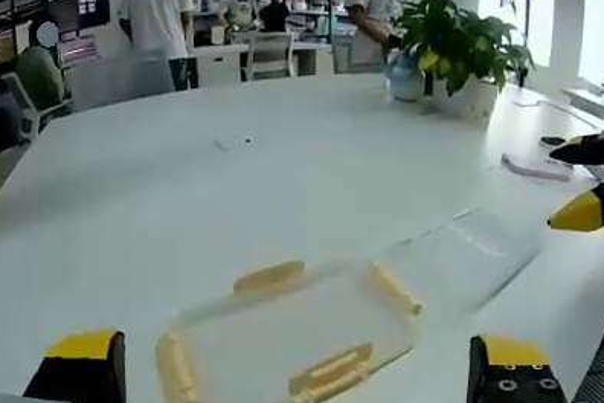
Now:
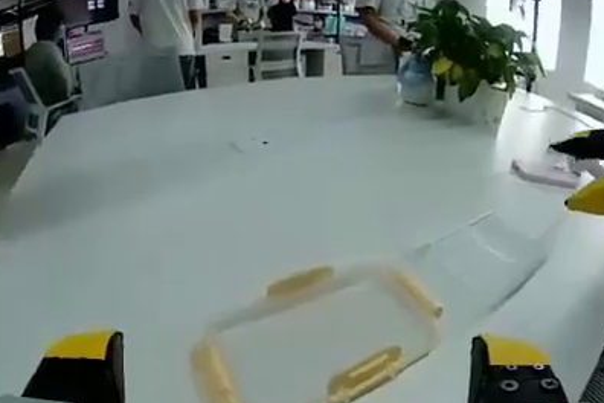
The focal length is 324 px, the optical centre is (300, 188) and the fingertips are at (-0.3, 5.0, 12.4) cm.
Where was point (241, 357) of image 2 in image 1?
[205, 353]
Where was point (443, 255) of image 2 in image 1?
[424, 250]
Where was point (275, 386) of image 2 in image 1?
[239, 385]
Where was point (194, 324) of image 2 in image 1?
[162, 320]
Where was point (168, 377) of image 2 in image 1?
[133, 373]
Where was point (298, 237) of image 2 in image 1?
[274, 232]
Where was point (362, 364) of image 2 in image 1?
[326, 363]
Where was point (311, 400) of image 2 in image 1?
[278, 400]
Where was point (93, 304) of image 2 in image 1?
[79, 300]
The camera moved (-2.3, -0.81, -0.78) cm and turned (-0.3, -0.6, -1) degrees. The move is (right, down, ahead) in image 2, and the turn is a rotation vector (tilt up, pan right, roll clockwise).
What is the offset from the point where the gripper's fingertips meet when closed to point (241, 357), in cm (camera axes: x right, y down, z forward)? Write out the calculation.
Match in image 1: (205, 353)
Lens distortion: too large to triangulate
Depth by eye ≈ 22.0 cm
Right of the camera ≈ -4.5 cm
Down from the camera ≈ 12.9 cm
From the fingertips = (right, down, depth) - fingertips = (-4.5, 12.9, 22.0) - (-0.3, 5.0, 12.4) = (-4.2, 7.9, 9.6) cm
Between the fingers? no
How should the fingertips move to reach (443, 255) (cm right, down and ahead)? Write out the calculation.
Match in image 1: (424, 250)
Lens distortion: too large to triangulate
Depth by eye ≈ 32.5 cm
Right of the camera ≈ 15.6 cm
Down from the camera ≈ 7.4 cm
From the fingertips = (right, down, depth) - fingertips = (15.6, 7.4, 32.5) - (-0.3, 5.0, 12.4) = (15.9, 2.4, 20.1) cm
Between the fingers? no
